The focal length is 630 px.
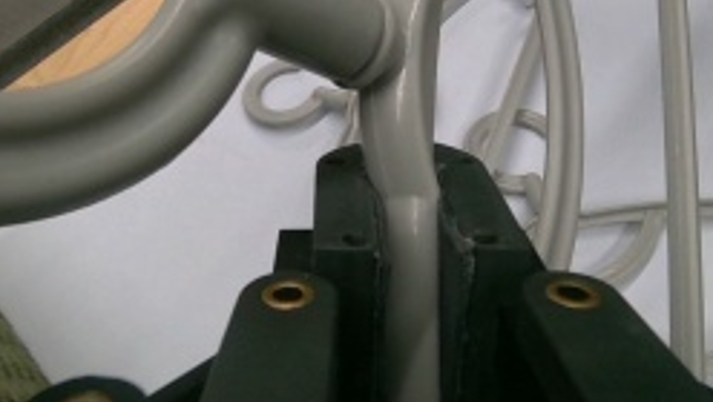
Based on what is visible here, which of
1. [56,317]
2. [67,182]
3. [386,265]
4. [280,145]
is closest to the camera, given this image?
[67,182]

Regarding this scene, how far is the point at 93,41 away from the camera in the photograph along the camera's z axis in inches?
20.17

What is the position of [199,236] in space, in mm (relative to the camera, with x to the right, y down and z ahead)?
(-99, 22, 392)

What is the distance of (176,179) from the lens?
0.41 metres

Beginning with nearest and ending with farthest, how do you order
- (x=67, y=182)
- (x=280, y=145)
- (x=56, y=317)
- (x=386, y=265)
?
(x=67, y=182)
(x=386, y=265)
(x=56, y=317)
(x=280, y=145)

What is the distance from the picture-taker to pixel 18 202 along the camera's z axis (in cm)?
6.2

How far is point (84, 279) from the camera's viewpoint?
0.39 m

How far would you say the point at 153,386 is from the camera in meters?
0.35

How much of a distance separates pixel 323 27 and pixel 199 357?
30.6 cm

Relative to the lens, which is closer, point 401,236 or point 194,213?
point 401,236

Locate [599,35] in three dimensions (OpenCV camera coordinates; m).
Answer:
(0.170, -0.116, 0.436)

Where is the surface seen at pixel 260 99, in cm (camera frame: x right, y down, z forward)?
(-6.9, -7.3, 44.0)

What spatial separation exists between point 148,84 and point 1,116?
0.050 feet

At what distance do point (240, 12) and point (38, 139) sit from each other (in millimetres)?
27

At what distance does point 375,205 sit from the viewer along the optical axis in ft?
0.30

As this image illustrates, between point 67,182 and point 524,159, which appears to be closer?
point 67,182

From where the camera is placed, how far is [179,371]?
352 millimetres

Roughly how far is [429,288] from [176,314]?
1.007 ft

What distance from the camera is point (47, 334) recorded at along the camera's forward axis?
0.37m

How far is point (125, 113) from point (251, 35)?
19 millimetres

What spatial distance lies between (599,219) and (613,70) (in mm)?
119

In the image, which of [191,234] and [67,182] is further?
[191,234]

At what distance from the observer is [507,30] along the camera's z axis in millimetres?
448
